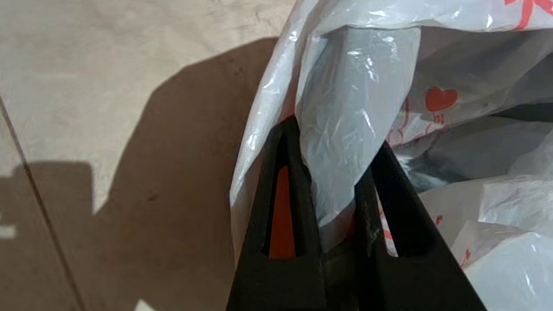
Q: Could you check if the spot at pixel (146, 56) is closer to the camera than 15 cm?
A: No
Q: How far is the spot at pixel (75, 139) to the spot at pixel (146, 56)?
A: 8.9 cm
Q: the depth at the spot at pixel (75, 139)?
A: 33.4 cm
